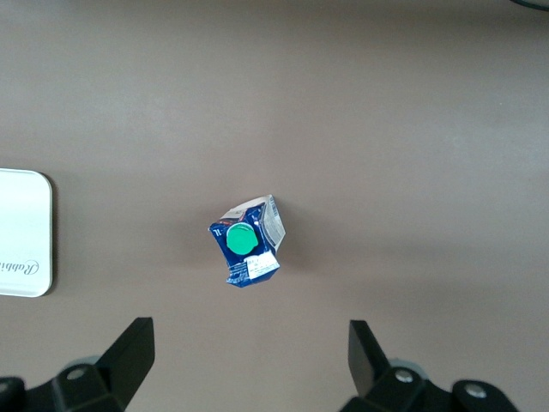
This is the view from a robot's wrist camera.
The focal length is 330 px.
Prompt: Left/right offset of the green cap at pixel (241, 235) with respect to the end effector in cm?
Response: Left 2.5 cm.

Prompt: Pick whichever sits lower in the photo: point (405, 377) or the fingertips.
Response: Point (405, 377).

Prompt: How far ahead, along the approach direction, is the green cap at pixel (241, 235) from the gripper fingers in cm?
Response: 19.0 cm.

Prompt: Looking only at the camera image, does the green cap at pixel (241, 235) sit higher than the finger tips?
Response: Yes.

